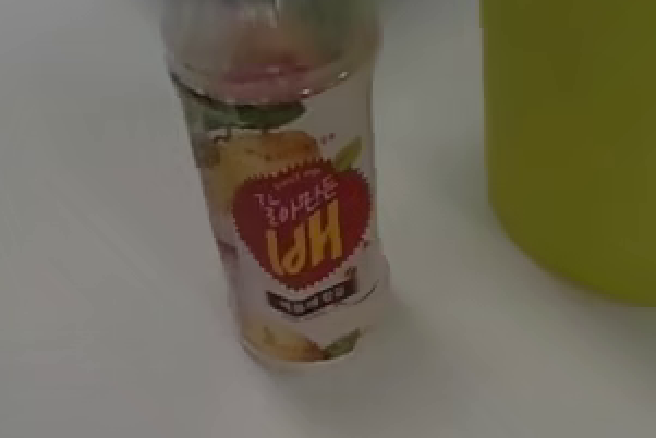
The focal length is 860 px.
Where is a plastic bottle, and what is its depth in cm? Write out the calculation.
Position in the image: (277, 114)
Edge pixels: (170, 77), (374, 69)
Size in pixels = √((374 - 170)² + (77 - 69)²) = 204 px
True size ≈ 6.2 cm
Depth = focal length · true size / size in pixels = 860 · 6.2 / 204 = 26.1 cm
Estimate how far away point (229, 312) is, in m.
0.389
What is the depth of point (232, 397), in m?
0.357
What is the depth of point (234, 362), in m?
0.369
